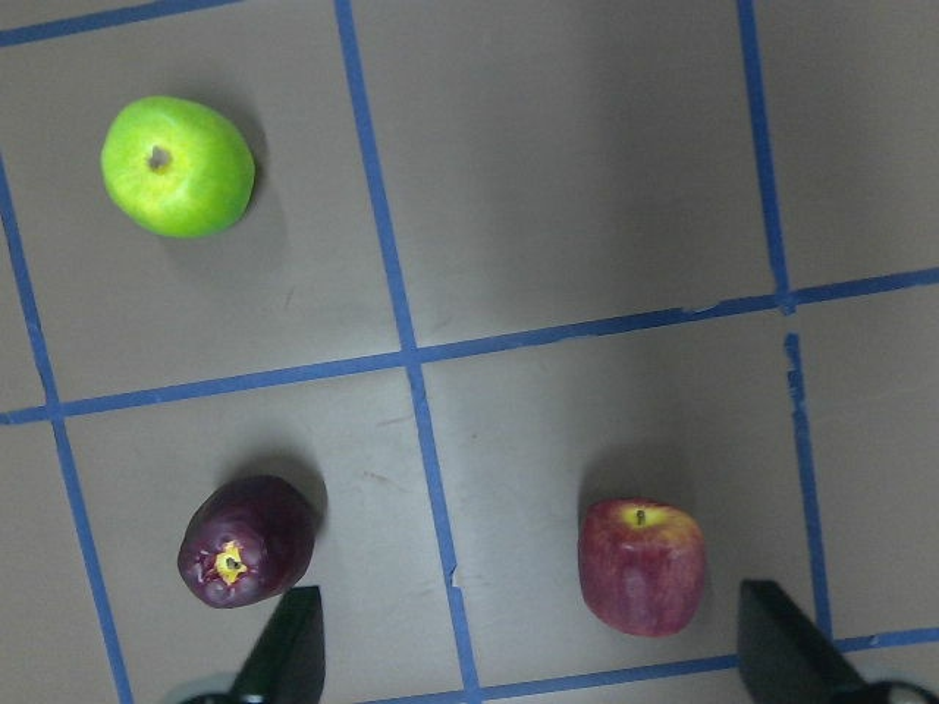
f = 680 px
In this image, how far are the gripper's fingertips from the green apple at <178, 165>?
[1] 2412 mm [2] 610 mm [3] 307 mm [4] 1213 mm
3
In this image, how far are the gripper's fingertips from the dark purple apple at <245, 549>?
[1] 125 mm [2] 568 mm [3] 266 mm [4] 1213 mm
3
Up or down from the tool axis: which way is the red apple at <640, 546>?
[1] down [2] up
1
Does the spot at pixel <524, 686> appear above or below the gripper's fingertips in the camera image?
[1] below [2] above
1
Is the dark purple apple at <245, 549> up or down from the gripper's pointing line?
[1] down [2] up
1
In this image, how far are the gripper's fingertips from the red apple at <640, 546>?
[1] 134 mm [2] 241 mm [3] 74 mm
2
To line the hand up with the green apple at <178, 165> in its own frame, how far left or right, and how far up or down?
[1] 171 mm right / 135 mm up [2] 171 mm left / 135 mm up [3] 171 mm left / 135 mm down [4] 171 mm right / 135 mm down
2
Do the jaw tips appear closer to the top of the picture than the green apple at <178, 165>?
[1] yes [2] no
2
